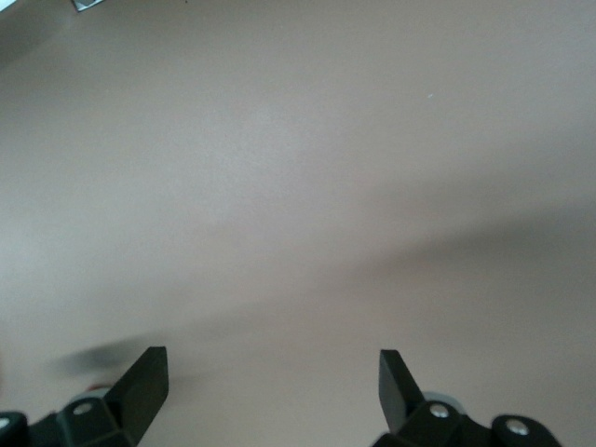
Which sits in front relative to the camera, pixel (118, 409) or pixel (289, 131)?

pixel (118, 409)

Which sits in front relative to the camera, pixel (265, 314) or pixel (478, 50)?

pixel (478, 50)

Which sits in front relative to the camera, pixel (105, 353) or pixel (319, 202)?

pixel (319, 202)

